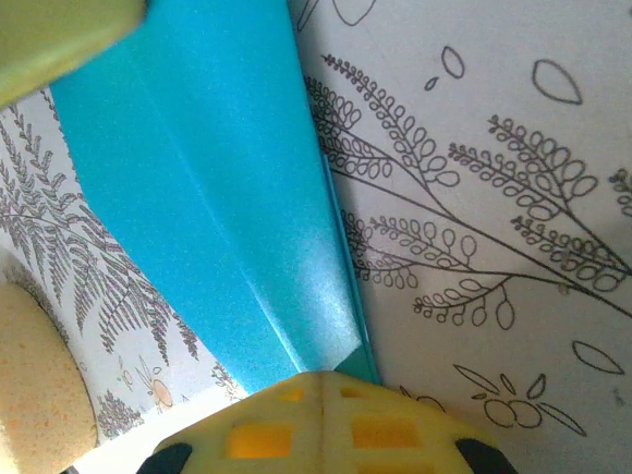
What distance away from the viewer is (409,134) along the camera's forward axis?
6.4cm

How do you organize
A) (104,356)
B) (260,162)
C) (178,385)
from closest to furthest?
(260,162) → (178,385) → (104,356)

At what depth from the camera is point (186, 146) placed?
94 mm

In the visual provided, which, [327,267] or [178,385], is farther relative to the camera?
[178,385]

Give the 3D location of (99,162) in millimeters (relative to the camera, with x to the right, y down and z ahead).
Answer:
(-63, -22, 123)

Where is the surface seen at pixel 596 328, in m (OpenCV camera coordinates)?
(0.038, 0.012, 0.056)

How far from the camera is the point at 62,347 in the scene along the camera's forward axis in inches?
7.81

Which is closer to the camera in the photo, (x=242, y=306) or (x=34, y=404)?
(x=242, y=306)

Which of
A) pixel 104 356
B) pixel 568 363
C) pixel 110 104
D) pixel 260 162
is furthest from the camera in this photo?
pixel 104 356

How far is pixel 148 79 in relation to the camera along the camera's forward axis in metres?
0.095

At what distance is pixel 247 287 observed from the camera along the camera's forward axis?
0.097 m

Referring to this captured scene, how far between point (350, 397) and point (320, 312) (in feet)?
0.055

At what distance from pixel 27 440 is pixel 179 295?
0.129 m

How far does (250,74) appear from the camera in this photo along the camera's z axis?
76 mm

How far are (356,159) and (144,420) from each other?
0.149 meters

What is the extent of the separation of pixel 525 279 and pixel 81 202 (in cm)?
13.7

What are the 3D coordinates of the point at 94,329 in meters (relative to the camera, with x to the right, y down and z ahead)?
(-0.089, 0.037, 0.171)

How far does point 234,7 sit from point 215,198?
3.9 centimetres

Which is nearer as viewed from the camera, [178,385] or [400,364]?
[400,364]

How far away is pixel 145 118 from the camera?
10.1 cm

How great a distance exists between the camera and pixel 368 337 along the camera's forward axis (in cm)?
8.2

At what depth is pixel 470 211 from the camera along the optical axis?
6.2 cm
